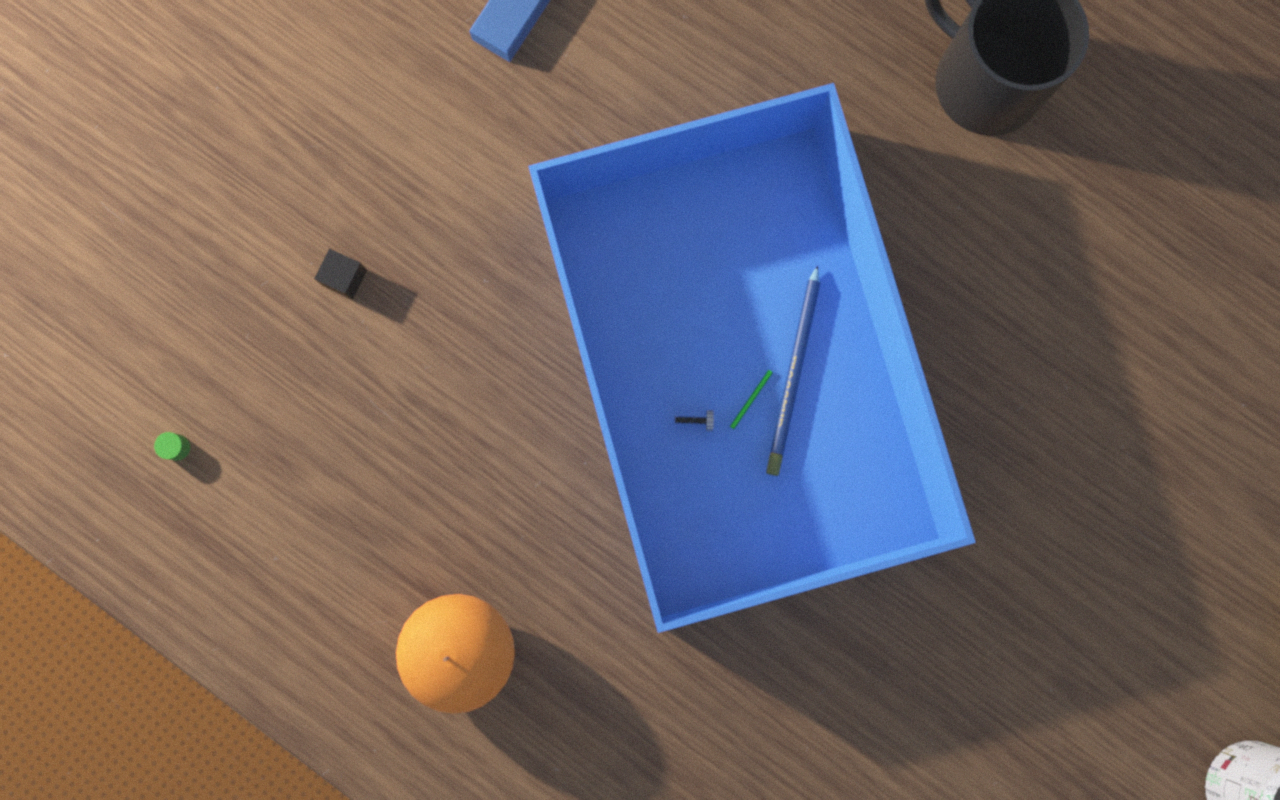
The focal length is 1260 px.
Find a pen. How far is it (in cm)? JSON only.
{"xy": [793, 374], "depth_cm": 83.9}
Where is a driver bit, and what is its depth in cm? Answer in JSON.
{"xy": [751, 399], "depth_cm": 84.2}
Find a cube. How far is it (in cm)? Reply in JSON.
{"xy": [340, 274], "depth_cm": 83.6}
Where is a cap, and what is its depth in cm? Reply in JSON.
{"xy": [172, 446], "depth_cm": 82.9}
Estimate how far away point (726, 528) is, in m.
0.836
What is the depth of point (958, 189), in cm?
86.6
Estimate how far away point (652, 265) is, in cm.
85.7
